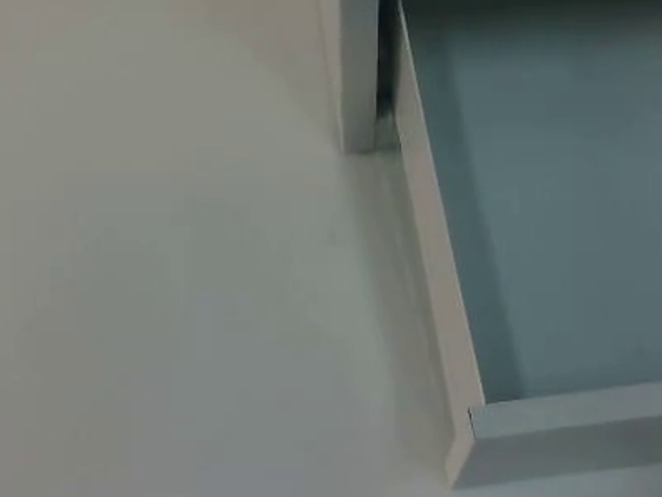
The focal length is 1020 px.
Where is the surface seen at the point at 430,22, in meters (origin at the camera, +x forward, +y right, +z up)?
(0.498, 0.048, 0.108)

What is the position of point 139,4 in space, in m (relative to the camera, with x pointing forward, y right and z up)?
(0.526, -0.096, 0.123)

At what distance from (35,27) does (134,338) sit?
0.187 meters

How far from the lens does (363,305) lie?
0.430 m

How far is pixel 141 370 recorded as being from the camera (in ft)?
1.357

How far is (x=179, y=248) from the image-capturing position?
0.446m

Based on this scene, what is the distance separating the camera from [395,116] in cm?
45.7

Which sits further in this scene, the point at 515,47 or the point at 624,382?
the point at 515,47

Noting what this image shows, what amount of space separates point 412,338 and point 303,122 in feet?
0.406

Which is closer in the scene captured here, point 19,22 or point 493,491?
point 493,491

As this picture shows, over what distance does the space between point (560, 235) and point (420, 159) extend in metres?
0.070

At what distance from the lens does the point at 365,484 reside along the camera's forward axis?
38.7 centimetres

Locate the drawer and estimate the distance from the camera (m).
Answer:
(465, 430), 0.340 m

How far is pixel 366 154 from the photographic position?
47.3cm

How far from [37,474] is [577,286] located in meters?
0.231

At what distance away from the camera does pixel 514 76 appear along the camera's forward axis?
0.484 metres

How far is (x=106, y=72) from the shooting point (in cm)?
50.2
